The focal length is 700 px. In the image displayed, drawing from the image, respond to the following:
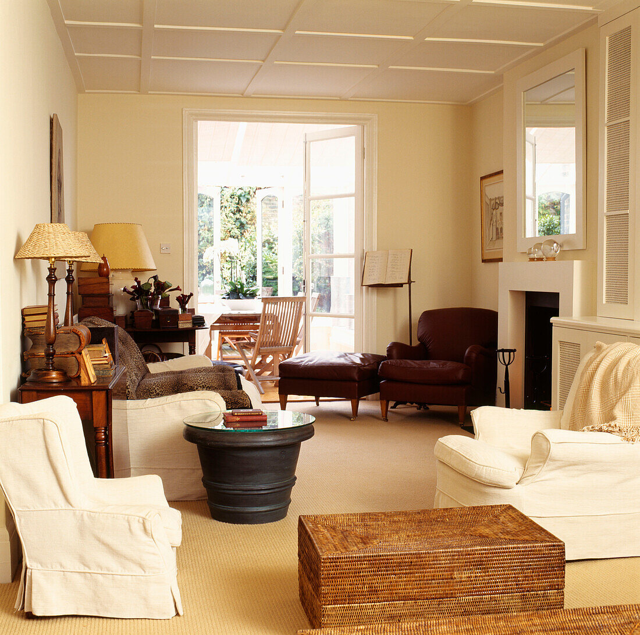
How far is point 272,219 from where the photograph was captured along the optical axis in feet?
38.9

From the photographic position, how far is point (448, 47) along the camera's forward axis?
4984 mm

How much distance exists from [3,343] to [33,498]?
0.73 m

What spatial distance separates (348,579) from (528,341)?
3757mm

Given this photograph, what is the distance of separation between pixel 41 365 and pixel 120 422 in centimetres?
45

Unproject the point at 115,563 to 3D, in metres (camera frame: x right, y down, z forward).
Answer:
(-0.70, 0.84, 2.37)

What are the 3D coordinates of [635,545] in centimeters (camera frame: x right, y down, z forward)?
(131, 95, 290)

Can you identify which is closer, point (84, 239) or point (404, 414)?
point (84, 239)

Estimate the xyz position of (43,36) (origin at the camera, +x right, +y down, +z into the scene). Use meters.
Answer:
(-1.56, -1.59, 3.93)

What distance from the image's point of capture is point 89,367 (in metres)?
3.05

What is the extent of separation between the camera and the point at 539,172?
200 inches

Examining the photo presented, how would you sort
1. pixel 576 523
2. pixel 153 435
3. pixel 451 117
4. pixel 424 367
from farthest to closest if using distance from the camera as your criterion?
pixel 451 117 → pixel 424 367 → pixel 153 435 → pixel 576 523

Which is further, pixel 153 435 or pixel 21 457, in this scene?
pixel 153 435

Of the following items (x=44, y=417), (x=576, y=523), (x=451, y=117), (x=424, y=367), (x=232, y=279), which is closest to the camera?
(x=44, y=417)

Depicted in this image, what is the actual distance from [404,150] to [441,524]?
495 centimetres

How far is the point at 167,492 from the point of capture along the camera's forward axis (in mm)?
3725

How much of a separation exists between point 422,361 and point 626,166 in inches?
89.2

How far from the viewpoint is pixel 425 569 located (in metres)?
2.15

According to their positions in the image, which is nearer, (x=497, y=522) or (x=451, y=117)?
(x=497, y=522)

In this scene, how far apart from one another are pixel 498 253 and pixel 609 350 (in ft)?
9.95

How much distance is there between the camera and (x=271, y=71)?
18.3ft

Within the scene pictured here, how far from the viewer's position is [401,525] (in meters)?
2.37

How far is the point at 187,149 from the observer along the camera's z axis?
6.36m
